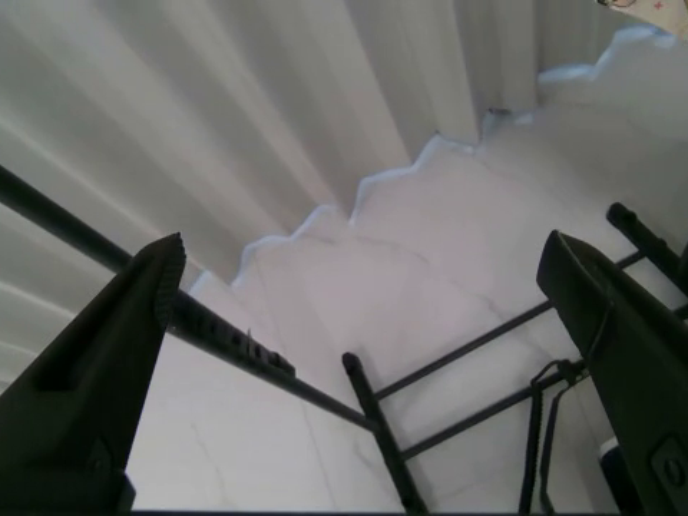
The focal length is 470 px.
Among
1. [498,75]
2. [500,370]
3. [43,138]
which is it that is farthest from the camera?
[498,75]

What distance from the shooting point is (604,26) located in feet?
4.123

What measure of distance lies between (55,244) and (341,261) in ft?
2.432

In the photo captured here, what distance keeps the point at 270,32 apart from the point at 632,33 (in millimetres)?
1042

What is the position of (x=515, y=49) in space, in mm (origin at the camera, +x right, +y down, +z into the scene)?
(418, -512, 1163)

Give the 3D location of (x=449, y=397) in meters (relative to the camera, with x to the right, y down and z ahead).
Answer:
(0.233, 0.312, 1.054)

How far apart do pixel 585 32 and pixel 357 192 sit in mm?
727

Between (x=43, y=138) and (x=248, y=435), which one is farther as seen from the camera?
(x=248, y=435)

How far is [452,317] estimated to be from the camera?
45.01 inches

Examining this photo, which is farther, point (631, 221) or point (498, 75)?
point (498, 75)

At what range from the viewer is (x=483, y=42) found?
44.89 inches

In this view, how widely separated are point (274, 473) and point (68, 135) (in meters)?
0.883

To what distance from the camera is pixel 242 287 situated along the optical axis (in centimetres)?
140.1

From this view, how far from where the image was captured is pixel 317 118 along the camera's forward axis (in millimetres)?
1162

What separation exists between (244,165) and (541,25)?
0.821 meters

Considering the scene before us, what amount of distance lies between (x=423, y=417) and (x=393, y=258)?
16.59 inches

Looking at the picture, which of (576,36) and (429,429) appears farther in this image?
(576,36)

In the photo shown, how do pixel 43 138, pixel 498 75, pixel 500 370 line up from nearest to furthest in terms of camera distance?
pixel 43 138 → pixel 500 370 → pixel 498 75

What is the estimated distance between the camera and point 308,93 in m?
1.104

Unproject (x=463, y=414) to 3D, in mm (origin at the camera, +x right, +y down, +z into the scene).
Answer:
(258, 342, 1028)

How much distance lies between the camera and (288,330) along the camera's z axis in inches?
50.53

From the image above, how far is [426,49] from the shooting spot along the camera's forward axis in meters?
1.113

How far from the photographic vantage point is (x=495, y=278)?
1151 millimetres
